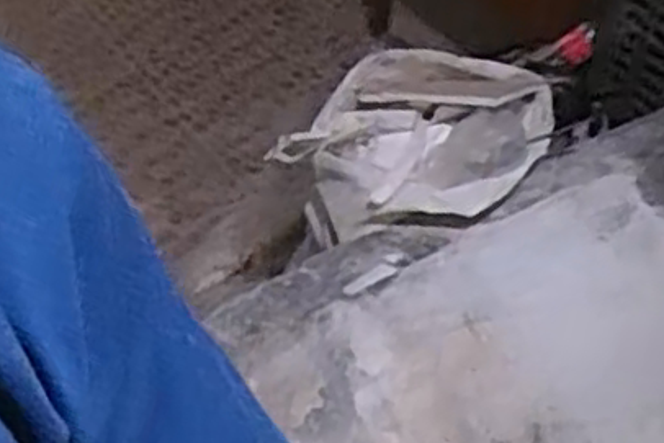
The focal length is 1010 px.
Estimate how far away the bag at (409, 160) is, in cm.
148.4
